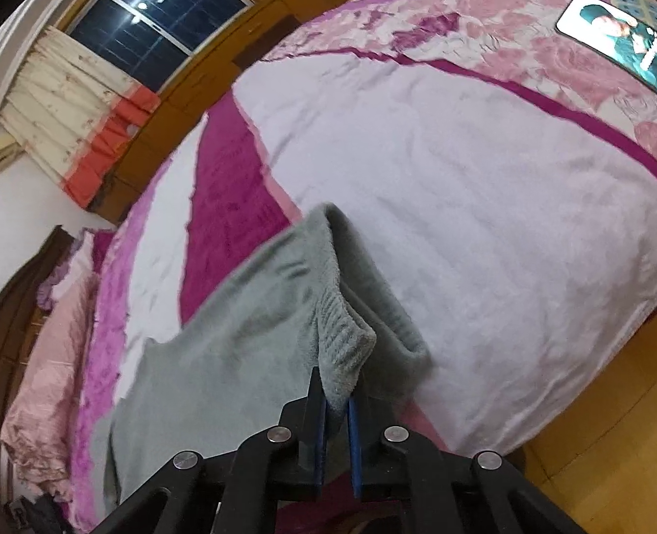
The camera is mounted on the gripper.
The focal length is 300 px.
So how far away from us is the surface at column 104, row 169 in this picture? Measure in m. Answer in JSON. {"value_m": 1.954}
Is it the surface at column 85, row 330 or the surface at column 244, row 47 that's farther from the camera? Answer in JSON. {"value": "surface at column 244, row 47"}
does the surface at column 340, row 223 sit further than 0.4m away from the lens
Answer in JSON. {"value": false}
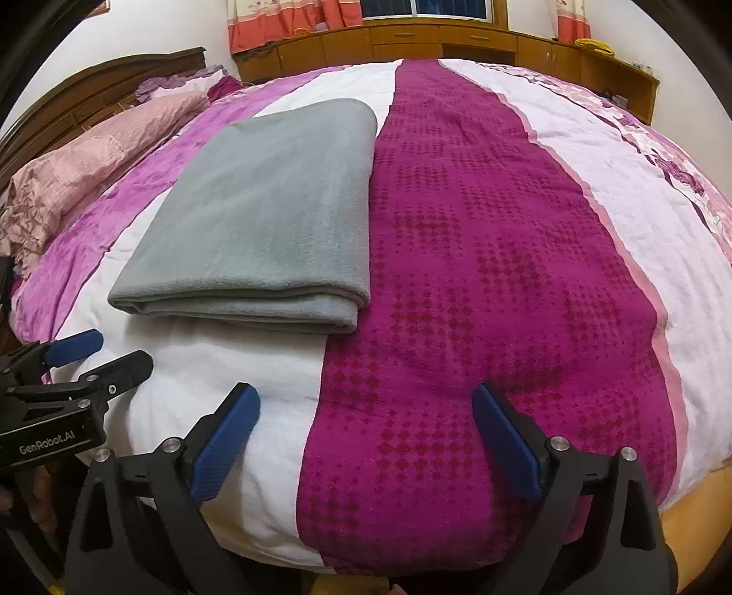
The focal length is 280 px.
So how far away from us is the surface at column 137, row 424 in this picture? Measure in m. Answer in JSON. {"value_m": 0.093}
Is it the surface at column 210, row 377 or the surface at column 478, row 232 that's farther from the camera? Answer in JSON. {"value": "surface at column 478, row 232"}
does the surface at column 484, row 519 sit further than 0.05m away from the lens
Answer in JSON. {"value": true}
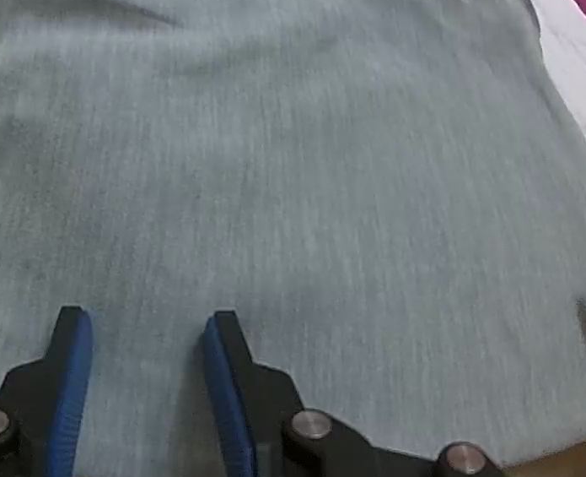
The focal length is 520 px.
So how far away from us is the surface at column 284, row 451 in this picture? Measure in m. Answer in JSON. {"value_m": 0.079}
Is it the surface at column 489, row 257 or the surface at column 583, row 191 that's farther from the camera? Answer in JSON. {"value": "surface at column 583, row 191"}
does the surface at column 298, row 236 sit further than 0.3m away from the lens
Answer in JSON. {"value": false}
